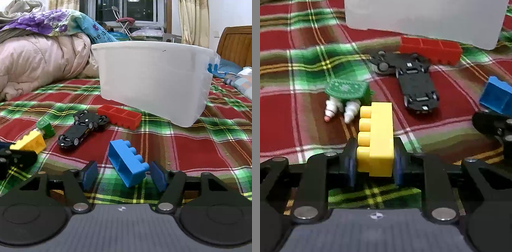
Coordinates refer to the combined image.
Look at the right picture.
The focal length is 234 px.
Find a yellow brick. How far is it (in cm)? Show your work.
Position in the image: (376, 139)
Edges: (357, 139), (393, 139)
Apparent size = 393 - 357 = 36 px
True size ≈ 2.2 cm
Distance from the camera = focal length * true size / apparent size = 234 * 2.2 / 36 = 14.3 cm
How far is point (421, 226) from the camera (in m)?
0.055
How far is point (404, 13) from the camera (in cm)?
32.0
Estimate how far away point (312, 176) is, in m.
0.082
